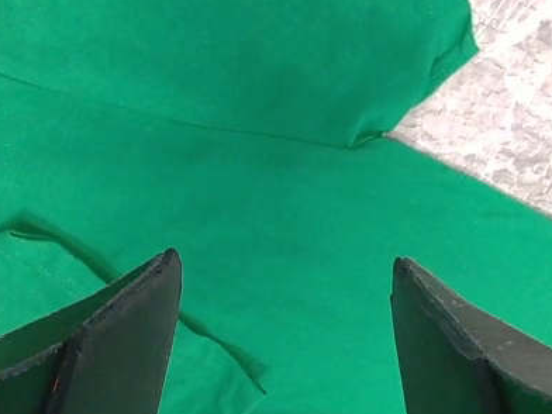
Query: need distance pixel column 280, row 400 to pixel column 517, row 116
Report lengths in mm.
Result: 212 millimetres
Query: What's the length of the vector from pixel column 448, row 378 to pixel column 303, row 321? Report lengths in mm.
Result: 225 millimetres
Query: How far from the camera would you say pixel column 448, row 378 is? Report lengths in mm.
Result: 89 millimetres
